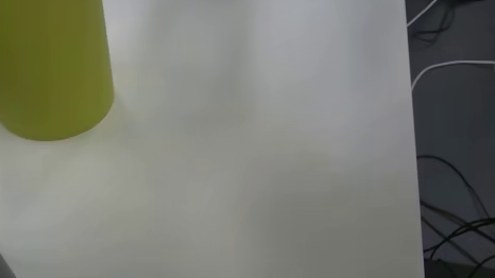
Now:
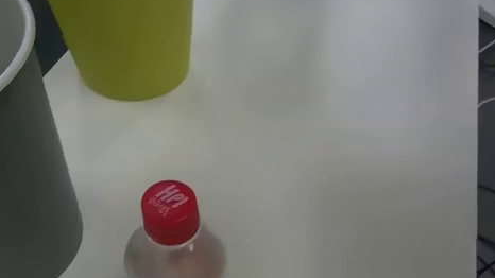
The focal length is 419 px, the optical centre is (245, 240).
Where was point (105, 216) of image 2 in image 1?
[43, 276]
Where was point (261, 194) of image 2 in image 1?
[205, 227]
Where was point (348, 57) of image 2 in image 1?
[280, 63]
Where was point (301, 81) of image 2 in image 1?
[233, 95]
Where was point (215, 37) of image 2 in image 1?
[138, 56]
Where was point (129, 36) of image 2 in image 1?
[39, 78]
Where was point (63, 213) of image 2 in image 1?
out of view
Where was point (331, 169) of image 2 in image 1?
[274, 189]
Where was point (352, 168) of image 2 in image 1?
[294, 185]
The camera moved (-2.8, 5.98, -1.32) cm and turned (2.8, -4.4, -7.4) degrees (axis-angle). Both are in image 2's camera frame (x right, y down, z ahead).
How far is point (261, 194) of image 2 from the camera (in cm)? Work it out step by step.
Match in image 1: (205, 227)
Lens distortion: small
Without the rotation = (205, 227) rotated by (-2.8, 4.4, 7.4) degrees = (238, 244)
Disparity in y = 244 - 194 = 50 px
Pixels from centre = 244 - 240 = 4 px
Depth = (focal length * move down - pixels from centre * move ahead) / disparity = (419 * 5.98 - 4 * (-1.32)) / 50 = (2505.62 - (-5.28)) / 50 = 2510.9 / 50 = 50.2 cm
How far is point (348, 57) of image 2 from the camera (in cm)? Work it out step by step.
Match in image 1: (280, 63)
Lens distortion: small
Without the rotation = (280, 63) rotated by (-2.8, 4.4, 7.4) degrees = (333, 93)
Disparity in y = 93 - 57 = 36 px
Pixels from centre = 93 - 240 = -147 px
Depth = (focal length * move down - pixels from centre * move ahead) / disparity = (419 * 5.98 - (-147) * (-1.32)) / 36 = (2505.62 - 194.04) / 36 = 2311.58 / 36 = 64.2 cm
